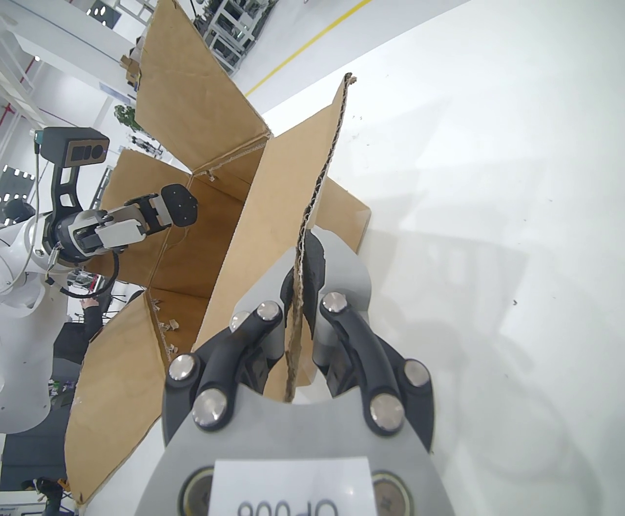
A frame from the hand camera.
**What's the 3D distance pixel x=447, y=60 to pixel x=71, y=21? A rough figure will do. Don't use digits.**
seven thousand seventy millimetres

**Which is farther out, pixel x=71, y=21 or pixel x=447, y=60?**
pixel x=71, y=21

**In this picture, how far from the camera is pixel x=528, y=241? A rough figure will do. Don't use digits.**
one hundred seventy-three millimetres

**depth from camera for pixel x=308, y=296
A rough figure will do. Don't use digits.**
one hundred ten millimetres

**Is it the case that pixel x=341, y=174 lies farther from the camera than pixel x=225, y=30?**
no

**camera to pixel x=402, y=71 distance pls
A rough figure will do. Don't use digits.**
three hundred twenty-eight millimetres

